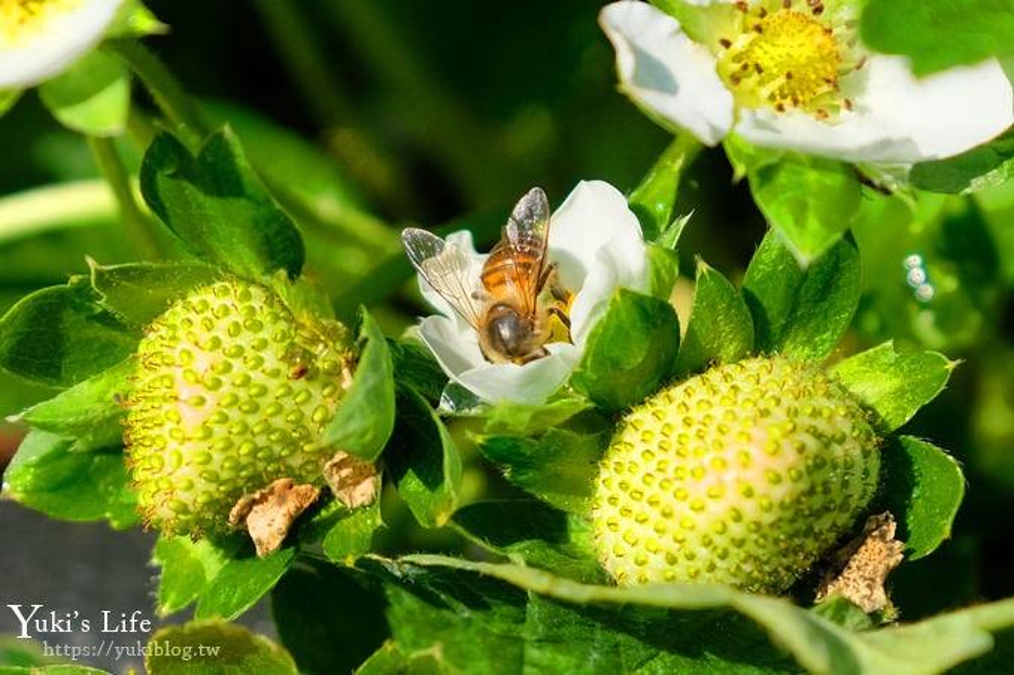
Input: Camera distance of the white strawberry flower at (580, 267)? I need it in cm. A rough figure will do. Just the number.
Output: 19
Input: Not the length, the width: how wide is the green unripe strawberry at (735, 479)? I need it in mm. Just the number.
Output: 22
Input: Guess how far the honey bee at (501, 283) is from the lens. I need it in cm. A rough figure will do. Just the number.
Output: 18
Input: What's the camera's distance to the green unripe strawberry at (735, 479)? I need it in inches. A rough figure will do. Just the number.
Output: 7
